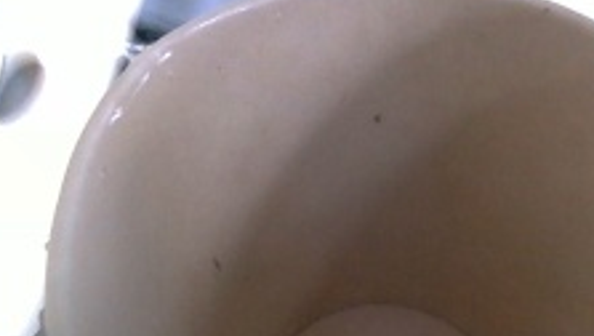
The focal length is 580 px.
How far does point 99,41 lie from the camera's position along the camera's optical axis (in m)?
0.401

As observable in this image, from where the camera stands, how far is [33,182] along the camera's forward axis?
38.3 centimetres

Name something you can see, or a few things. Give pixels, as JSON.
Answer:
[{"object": "cup", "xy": [387, 220]}]

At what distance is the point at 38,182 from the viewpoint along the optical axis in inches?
15.32

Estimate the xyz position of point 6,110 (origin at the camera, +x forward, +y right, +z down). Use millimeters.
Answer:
(338, -166, -32)

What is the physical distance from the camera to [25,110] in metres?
0.353

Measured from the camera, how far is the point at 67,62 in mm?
376

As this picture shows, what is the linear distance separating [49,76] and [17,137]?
4.2cm

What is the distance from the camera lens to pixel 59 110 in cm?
38.6

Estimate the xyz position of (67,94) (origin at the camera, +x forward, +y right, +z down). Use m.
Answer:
(0.387, -0.150, -0.047)

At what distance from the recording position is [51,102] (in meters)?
0.376

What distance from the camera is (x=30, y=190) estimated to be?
384 mm
